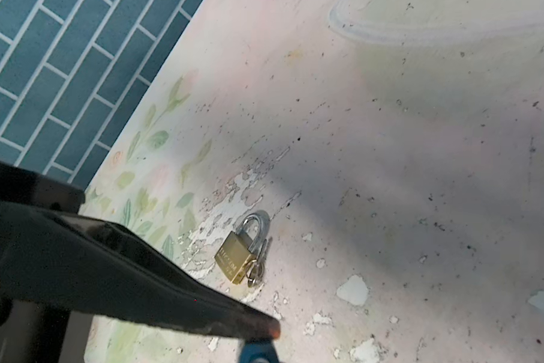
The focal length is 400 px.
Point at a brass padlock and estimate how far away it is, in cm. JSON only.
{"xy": [240, 253], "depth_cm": 32.3}
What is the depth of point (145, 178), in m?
0.509
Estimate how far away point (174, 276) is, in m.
0.141
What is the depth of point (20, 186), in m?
0.121
